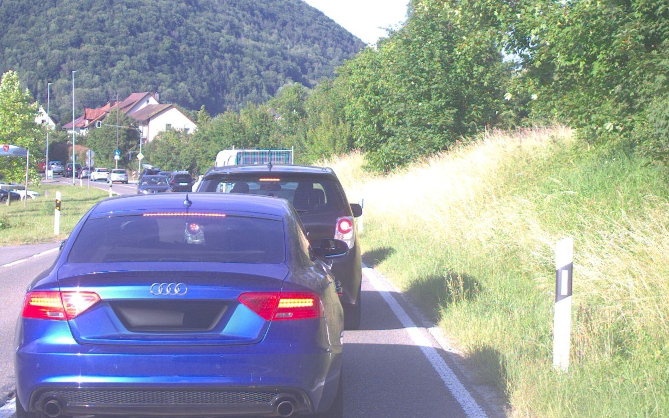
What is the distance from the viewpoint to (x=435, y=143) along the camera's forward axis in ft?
190

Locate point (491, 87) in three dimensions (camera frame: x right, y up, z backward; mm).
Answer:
(6285, 4823, -58859)

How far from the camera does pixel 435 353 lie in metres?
12.8

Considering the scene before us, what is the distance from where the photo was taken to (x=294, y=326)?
763 centimetres

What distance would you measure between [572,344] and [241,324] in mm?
4187

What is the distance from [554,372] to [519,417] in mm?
938

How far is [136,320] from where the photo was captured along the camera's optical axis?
755cm

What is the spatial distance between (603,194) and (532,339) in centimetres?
1369

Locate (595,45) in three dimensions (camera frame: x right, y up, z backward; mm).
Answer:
(4489, 2800, -25424)

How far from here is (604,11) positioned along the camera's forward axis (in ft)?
80.8

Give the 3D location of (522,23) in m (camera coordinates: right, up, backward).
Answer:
(3.44, 3.35, -26.92)

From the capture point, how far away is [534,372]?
1028 cm

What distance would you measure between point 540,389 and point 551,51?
16.3 meters

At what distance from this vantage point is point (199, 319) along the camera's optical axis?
7.58 meters

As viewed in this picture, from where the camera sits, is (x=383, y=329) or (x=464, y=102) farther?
(x=464, y=102)

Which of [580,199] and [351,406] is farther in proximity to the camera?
[580,199]

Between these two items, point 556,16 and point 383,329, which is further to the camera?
point 556,16

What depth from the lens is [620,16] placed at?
980 inches

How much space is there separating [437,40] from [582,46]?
33.2m

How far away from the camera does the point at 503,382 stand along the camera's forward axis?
35.2ft

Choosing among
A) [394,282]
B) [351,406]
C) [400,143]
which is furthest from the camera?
[400,143]

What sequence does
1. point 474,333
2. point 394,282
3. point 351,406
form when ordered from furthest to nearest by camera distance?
point 394,282
point 474,333
point 351,406

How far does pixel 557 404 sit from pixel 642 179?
14.4 m
